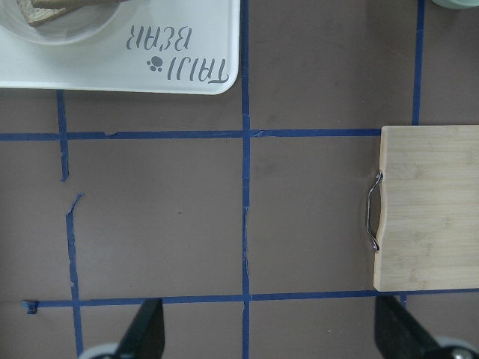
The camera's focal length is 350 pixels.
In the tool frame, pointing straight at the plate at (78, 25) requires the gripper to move up.
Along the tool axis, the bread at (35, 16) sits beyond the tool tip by 283 mm.
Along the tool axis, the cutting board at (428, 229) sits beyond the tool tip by 326 mm.
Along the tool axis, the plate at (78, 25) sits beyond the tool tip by 302 mm.
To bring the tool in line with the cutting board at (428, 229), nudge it right.
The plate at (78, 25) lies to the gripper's left.
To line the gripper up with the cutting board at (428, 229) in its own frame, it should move 251 mm right and 49 mm down.
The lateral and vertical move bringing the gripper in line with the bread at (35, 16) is 261 mm left and 225 mm up.
